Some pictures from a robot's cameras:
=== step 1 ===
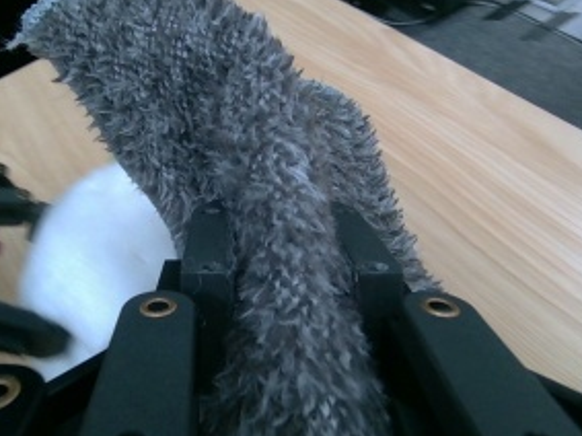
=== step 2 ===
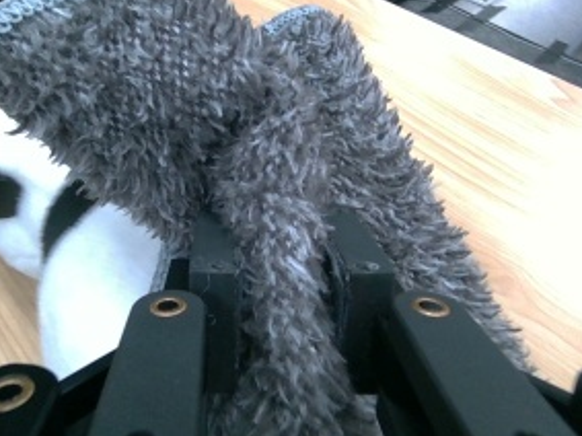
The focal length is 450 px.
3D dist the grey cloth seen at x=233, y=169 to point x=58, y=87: 0.038 m.
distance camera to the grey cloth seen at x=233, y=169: 0.092 m.
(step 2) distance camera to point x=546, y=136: 0.332 m.
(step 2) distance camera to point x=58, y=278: 0.130 m.
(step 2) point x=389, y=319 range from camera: 0.075 m.
